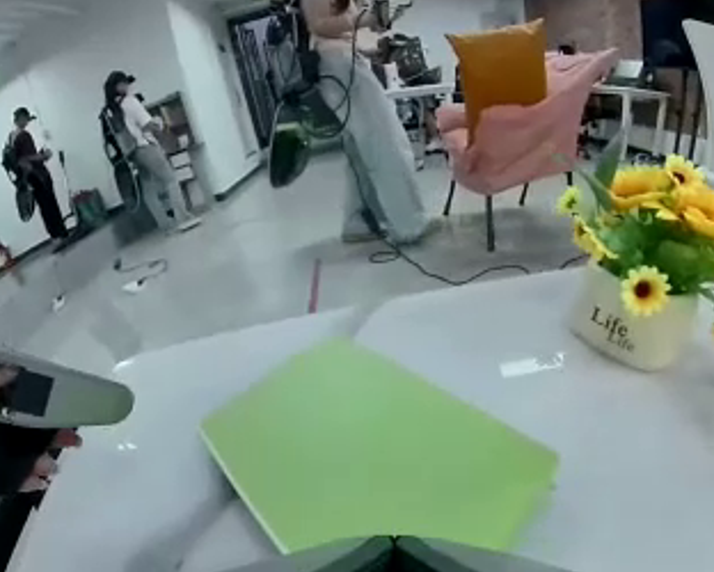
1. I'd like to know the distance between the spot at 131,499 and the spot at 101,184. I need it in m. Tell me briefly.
Measured point to point, the spot at 131,499 and the spot at 101,184 are 4.69 m apart.
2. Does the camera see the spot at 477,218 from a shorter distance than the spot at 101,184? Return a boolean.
True
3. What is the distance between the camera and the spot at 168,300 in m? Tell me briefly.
Seen from the camera, the spot at 168,300 lies at a depth of 1.82 m.
